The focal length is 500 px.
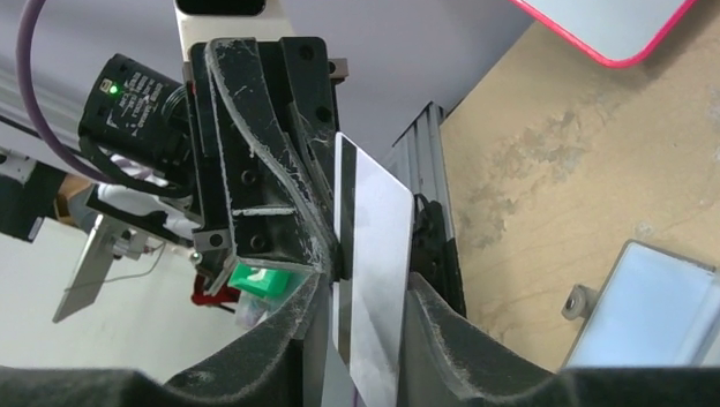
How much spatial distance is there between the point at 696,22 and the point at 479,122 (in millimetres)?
251

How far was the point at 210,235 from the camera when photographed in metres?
0.237

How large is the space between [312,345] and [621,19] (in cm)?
39.6

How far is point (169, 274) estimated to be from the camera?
2.784m

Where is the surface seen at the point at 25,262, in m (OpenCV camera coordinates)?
(-1.672, 0.296, 2.502)

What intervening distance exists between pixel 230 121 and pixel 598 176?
0.988 feet

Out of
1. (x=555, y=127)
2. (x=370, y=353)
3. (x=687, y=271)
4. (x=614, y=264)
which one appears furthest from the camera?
(x=555, y=127)

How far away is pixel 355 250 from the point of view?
0.158 metres

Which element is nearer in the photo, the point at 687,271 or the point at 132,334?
the point at 687,271

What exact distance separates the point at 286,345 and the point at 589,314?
1.036ft

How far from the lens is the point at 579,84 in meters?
0.466

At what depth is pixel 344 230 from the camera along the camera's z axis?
16.5 cm

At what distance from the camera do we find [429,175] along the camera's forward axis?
2.132 feet

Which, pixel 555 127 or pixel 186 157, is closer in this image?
pixel 186 157

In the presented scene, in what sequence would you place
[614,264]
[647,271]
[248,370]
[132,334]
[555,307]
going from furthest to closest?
[132,334] > [555,307] > [614,264] > [647,271] > [248,370]

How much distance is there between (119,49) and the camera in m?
0.681

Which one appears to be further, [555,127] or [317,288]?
[555,127]

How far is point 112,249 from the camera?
123.5 cm

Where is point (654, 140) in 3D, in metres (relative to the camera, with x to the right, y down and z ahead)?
(0.216, -0.046, 0.364)

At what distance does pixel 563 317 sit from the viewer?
1.204ft

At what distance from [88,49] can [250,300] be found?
1.867 feet

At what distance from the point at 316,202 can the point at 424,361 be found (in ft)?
0.336

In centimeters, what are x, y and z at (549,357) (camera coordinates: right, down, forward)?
(14.1, 11.5, 36.3)
